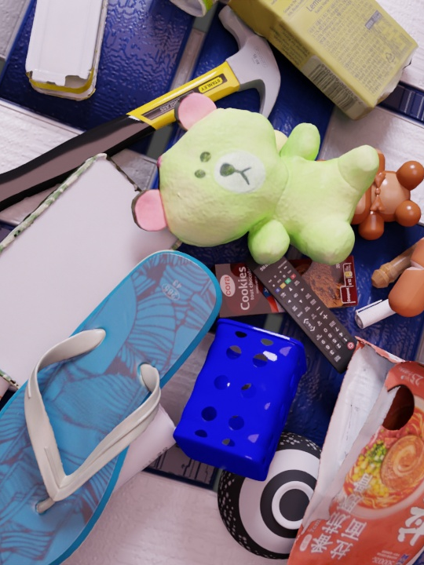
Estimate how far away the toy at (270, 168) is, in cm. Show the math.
Edges: (137, 195), (350, 253)
True size ~ 20.3 cm
Apparent size = sqrt((350 - 137)**2 + (253 - 195)**2) = 221 px
Focal length ~ 720 px
Depth = focal length * true size / apparent size = 720 * 20.3 / 221 = 66.1 cm
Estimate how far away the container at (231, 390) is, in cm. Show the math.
Edges: (265, 330), (215, 467)
True size ~ 13.2 cm
Apparent size = sqrt((265 - 215)**2 + (467 - 330)**2) = 146 px
Depth = focal length * true size / apparent size = 720 * 13.2 / 146 = 65.1 cm
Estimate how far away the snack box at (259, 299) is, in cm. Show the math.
Edges: (221, 291), (356, 280)
True size ~ 13.5 cm
Apparent size = sqrt((356 - 221)**2 + (291 - 280)**2) = 135 px
Depth = focal length * true size / apparent size = 720 * 13.5 / 135 = 72.0 cm
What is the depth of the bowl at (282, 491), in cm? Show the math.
Edges: (293, 433), (247, 550)
True size ~ 12.0 cm
Apparent size = sqrt((293 - 247)**2 + (550 - 433)**2) = 126 px
Depth = focal length * true size / apparent size = 720 * 12.0 / 126 = 68.6 cm
